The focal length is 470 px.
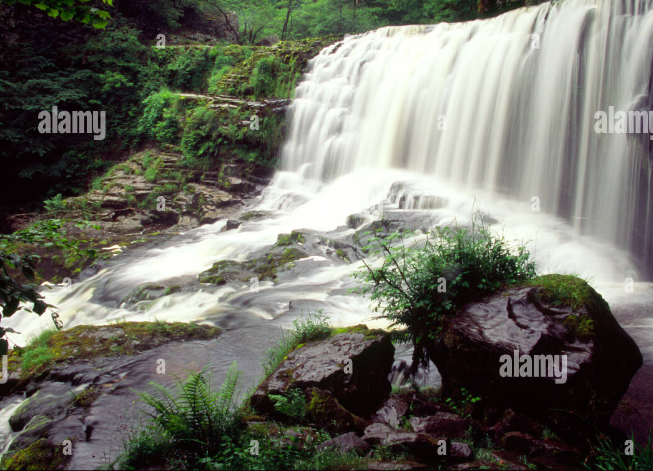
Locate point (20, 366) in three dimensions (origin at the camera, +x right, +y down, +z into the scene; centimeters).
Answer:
(-424, 181, 667)

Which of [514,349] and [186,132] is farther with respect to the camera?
[186,132]

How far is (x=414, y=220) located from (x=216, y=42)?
2215 centimetres

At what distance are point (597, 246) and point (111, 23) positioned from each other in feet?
82.1

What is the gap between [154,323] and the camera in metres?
7.50

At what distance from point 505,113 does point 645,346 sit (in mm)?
7924

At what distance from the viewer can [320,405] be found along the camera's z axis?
449cm

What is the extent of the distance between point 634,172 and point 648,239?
1391 millimetres

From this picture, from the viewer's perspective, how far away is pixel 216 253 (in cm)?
1173

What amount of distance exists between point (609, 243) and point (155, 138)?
55.2ft

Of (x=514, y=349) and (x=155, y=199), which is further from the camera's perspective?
(x=155, y=199)

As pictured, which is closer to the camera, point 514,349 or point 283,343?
point 514,349

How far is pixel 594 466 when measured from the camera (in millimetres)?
3752

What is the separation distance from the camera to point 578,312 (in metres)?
4.56

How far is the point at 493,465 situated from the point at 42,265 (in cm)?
1192

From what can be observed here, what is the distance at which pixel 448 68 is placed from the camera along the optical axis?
1464 centimetres

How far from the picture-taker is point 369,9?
1142 inches

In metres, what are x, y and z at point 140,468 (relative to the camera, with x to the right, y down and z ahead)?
(-1.45, 1.82, 3.72)

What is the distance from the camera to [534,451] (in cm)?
381

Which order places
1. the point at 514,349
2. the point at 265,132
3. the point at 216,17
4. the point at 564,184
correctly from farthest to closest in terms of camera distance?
the point at 216,17
the point at 265,132
the point at 564,184
the point at 514,349

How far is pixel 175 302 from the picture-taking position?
29.1 feet

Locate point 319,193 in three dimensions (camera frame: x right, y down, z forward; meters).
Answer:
(-0.23, -1.42, 15.70)

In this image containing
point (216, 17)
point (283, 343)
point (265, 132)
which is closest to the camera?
point (283, 343)
